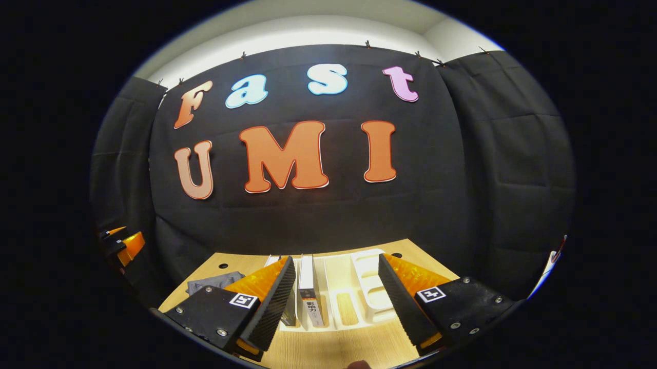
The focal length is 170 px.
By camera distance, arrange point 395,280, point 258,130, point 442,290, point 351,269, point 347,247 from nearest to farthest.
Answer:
1. point 442,290
2. point 395,280
3. point 351,269
4. point 258,130
5. point 347,247

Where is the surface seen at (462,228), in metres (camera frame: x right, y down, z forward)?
(0.876, 0.295, 0.797)

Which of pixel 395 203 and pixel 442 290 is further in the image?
pixel 395 203

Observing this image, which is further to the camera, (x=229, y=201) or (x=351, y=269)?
(x=229, y=201)

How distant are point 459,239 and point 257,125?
1.411m

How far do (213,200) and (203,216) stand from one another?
15.4 cm

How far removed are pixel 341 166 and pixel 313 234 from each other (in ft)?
1.324

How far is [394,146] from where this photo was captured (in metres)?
0.736

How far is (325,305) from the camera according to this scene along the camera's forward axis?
0.404 m

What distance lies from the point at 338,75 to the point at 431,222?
103.3 centimetres

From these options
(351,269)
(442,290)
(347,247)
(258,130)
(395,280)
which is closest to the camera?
(442,290)

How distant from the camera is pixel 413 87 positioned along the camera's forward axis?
26.96 inches

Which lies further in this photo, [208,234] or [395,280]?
[208,234]

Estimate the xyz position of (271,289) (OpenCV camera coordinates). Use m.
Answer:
(-0.038, 0.075, 0.084)

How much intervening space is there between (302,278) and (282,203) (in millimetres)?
503

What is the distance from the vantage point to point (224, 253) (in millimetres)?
805

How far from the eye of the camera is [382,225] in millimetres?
814

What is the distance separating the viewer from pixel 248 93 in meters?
0.625

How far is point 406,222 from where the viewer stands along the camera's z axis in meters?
0.822

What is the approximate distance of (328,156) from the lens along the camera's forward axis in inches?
28.39

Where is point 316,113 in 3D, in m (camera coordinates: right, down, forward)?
(-0.058, -0.391, 0.677)

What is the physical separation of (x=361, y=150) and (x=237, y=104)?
68.2cm

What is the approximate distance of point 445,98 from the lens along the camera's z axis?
708 millimetres
